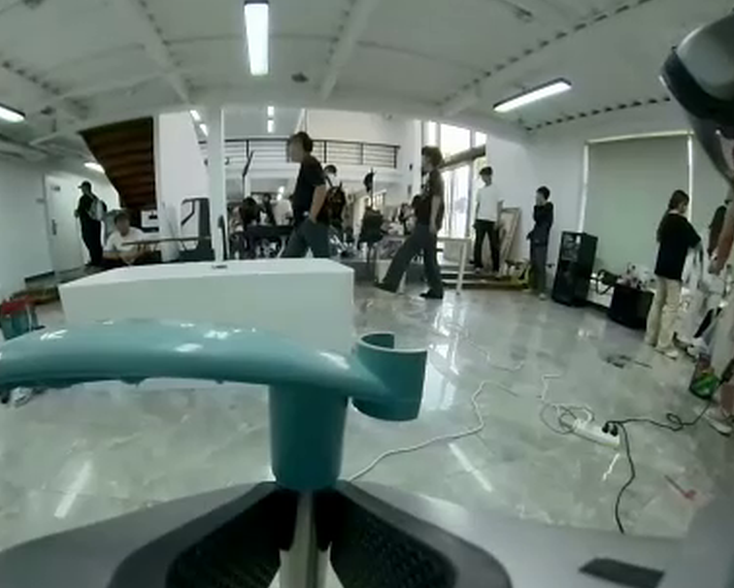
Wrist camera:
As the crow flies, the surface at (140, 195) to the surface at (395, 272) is 5.10m.
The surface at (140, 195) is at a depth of 4.70m.
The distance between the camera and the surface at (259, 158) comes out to 5.98m.
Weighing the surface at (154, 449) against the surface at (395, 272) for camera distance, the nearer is the surface at (154, 449).
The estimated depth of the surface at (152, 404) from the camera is 1.09m.
